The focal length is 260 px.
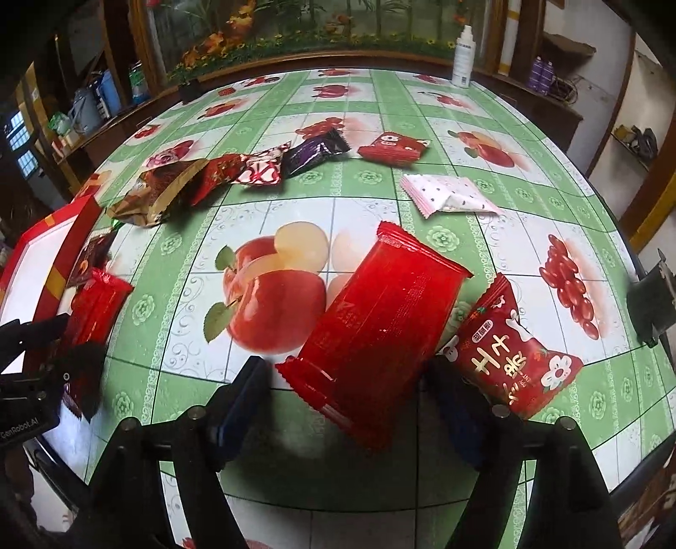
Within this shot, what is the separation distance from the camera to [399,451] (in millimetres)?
99

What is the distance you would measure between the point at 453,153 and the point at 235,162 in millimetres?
214

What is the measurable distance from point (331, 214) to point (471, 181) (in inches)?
5.01

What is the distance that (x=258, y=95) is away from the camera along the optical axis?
0.37 m

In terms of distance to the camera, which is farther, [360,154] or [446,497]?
[360,154]

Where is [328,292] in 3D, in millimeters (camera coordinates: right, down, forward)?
(-9, 1, 144)

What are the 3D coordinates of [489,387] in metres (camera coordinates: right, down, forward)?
(0.063, 0.042, 0.095)

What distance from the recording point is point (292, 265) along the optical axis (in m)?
0.15

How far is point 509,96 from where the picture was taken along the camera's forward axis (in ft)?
2.80

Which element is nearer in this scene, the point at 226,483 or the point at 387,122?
the point at 226,483

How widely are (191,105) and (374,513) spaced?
2.389 feet

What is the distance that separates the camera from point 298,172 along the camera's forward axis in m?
0.21

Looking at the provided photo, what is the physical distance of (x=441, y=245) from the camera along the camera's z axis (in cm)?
16.1

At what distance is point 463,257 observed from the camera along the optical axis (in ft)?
0.51

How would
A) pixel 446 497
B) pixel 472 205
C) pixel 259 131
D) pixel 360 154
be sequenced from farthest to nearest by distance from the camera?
1. pixel 259 131
2. pixel 360 154
3. pixel 472 205
4. pixel 446 497

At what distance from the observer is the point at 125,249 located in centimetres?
17.2

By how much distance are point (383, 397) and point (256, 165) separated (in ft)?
0.61
